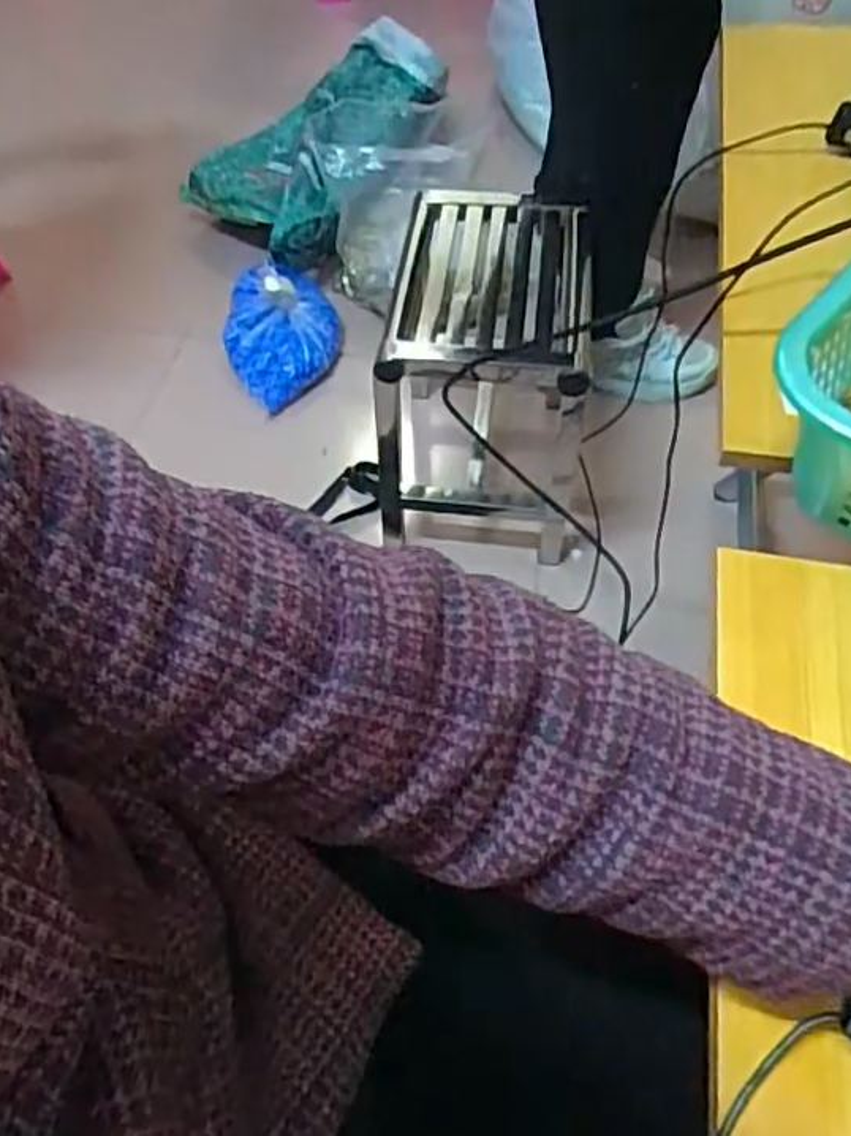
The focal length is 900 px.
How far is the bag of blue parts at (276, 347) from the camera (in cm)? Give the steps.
Edges: (238, 276), (319, 384)
Physical size ≈ 20.5 cm
Size in pixels = √((319 − 238)² + (384 − 276)²) = 135 px
Depth = focal length × physical size / size in pixels = 900 × 20.5 / 135 = 136.7 cm
